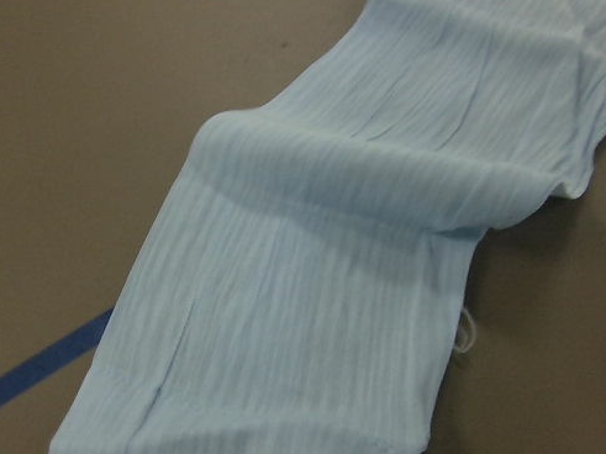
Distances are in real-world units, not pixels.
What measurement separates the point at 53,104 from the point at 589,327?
0.788 feet

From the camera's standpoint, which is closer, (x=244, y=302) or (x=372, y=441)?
(x=372, y=441)

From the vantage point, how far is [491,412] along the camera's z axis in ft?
0.63

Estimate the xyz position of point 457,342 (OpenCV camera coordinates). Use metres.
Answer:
(0.054, 0.041, 0.204)

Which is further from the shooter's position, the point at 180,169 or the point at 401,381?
the point at 180,169

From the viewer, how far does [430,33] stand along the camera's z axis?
0.947 feet

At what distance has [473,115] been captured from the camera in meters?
0.26

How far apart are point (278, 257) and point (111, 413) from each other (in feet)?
0.26

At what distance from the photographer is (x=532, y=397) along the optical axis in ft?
0.64

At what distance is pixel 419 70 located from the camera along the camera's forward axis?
0.28m

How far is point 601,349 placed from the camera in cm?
20.5

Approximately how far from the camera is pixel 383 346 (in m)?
0.20

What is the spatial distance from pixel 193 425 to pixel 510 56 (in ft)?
0.73

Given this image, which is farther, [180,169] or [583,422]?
[180,169]

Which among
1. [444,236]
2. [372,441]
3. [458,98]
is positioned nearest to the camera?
[372,441]

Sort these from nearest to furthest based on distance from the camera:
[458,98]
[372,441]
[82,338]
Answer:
[372,441] → [82,338] → [458,98]

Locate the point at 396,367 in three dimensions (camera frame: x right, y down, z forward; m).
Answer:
(0.032, 0.047, 0.194)

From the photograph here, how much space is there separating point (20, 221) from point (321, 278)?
12.2cm

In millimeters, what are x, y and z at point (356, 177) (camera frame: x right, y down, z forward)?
(20, -19, 218)

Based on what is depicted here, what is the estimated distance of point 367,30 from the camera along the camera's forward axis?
0.953 ft

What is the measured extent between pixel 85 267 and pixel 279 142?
0.290 ft

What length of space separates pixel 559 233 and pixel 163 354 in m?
0.16

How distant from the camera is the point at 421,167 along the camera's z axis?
21.5 centimetres
